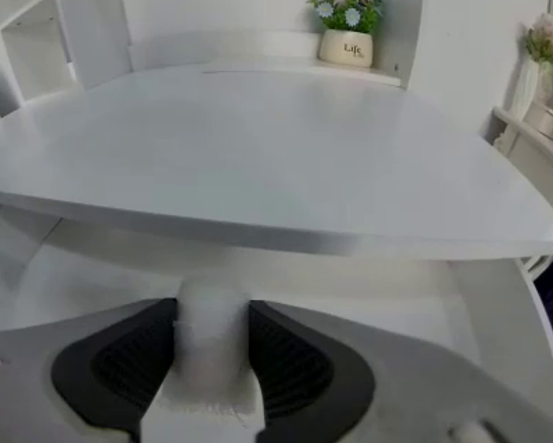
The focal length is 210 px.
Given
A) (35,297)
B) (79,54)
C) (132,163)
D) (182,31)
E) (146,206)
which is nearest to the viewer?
(146,206)

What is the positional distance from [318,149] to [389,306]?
16.6 centimetres

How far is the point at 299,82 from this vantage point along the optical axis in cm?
27.6

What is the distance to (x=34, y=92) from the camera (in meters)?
0.271

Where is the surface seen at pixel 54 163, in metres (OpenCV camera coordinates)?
(-0.150, -0.038, 0.089)

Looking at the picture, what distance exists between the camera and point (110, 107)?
0.574 ft

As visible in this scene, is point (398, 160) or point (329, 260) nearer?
point (398, 160)

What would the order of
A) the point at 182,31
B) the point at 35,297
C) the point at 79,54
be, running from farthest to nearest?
the point at 182,31
the point at 79,54
the point at 35,297

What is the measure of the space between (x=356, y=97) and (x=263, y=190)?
0.747 feet

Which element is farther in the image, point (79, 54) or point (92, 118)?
point (79, 54)

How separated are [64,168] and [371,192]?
180 millimetres

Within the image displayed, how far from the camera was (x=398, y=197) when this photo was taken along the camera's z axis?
0.104 metres

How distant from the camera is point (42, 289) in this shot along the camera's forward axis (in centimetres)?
13.6

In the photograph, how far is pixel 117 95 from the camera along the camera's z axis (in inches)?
8.78

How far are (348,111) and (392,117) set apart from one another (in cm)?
5.2

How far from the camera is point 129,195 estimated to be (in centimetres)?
8.0

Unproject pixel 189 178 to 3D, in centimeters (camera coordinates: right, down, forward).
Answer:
(-4.1, -2.1, 9.4)

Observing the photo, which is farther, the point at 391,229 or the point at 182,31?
the point at 182,31

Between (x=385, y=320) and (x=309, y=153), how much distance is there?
168mm

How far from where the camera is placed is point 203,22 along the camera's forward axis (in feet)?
1.287

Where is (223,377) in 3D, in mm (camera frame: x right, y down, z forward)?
(-21, 75, 87)

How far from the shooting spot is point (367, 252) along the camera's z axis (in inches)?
3.56

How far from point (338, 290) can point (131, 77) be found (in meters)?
0.591
